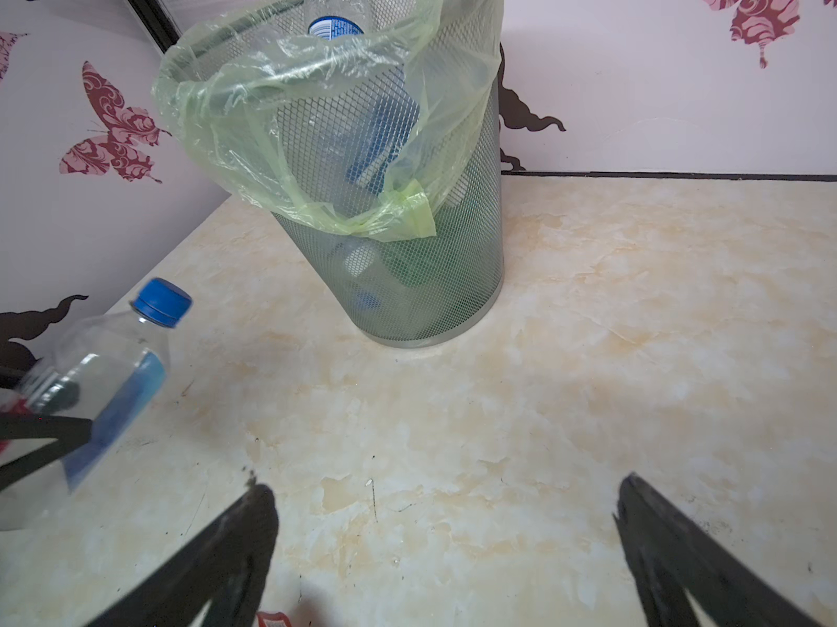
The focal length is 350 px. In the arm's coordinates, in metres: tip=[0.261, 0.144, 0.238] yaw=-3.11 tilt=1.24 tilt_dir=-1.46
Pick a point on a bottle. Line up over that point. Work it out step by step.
Bottle: at (102, 373)
Where the gripper would land: (510, 597)
Gap right in the picture ≈ -0.246 m
Gap up in the picture ≈ 0.102 m
Picture right, in the arm's axes = (cos(yaw), sin(yaw)) = (cos(-3.11), sin(-3.11)) = (-1.000, -0.032)
Picture up, in the arm's axes = (-sin(yaw), cos(yaw)) = (0.032, -1.000)
Move = gap right × picture right + gap up × picture up = -0.246 × (-1.000, -0.032) + 0.102 × (0.032, -1.000) = (0.249, -0.094) m
New position = tip + move = (0.261, 0.144) + (0.249, -0.094) = (0.510, 0.050) m
Length of the move = √(0.249² + (-0.094)²) = 0.266 m
Lined up to begin with (within 0.02 m)? 0.266 ≥ 0.02, so no
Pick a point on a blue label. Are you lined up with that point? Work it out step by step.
Blue label: at (141, 386)
Where the gripper would land: (510, 597)
Gap right in the picture ≈ -0.240 m
Gap up in the picture ≈ 0.106 m
Picture right, in the arm's axes = (cos(yaw), sin(yaw)) = (cos(-3.11), sin(-3.11)) = (-1.000, -0.032)
Picture up, in the arm's axes = (-sin(yaw), cos(yaw)) = (0.032, -1.000)
Move = gap right × picture right + gap up × picture up = -0.240 × (-1.000, -0.032) + 0.106 × (0.032, -1.000) = (0.243, -0.098) m
New position = tip + move = (0.261, 0.144) + (0.243, -0.098) = (0.504, 0.046) m
Length of the move = √(0.243² + (-0.098)²) = 0.262 m
Lined up (within 0.02 m)? 0.262 ≥ 0.02, so no
